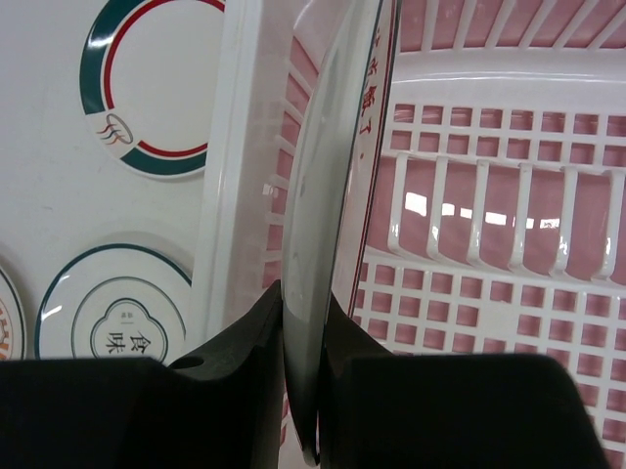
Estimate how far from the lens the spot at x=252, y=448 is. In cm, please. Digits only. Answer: 6.9
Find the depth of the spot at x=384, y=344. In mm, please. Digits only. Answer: 280
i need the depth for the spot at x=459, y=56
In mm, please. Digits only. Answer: 255
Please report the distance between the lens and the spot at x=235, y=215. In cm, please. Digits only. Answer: 16.4
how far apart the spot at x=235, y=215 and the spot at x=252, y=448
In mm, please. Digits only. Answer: 109
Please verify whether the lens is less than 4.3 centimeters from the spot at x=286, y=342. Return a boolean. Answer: False
